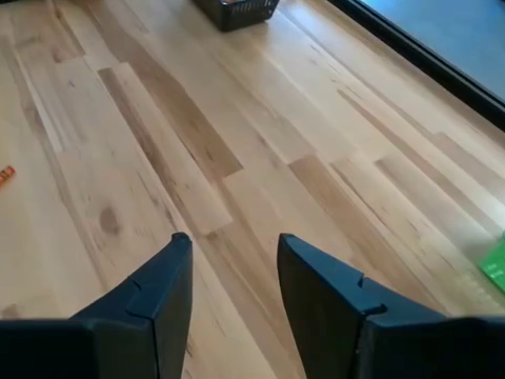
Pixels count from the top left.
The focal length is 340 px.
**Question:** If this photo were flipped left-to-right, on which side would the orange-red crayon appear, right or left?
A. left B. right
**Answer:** B

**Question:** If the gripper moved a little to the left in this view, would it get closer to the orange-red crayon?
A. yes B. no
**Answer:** A

